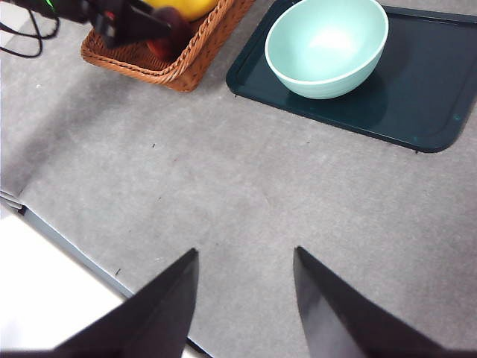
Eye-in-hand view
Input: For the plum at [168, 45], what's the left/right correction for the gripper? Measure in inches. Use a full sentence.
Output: Laterally, the plum at [168, 45] lies away from the gripper tips by 3.8 inches left.
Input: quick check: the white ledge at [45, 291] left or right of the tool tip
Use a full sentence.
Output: In the photo, the white ledge at [45, 291] is found to the left of the gripper.
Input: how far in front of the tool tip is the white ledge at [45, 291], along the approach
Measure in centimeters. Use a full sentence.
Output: The axial distance from the jaws to the white ledge at [45, 291] is 21.4 centimeters.
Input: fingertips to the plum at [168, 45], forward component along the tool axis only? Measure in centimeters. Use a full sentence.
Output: Looking down the gripper's axis, the fingertips are behind the plum at [168, 45] by 35.5 centimeters.
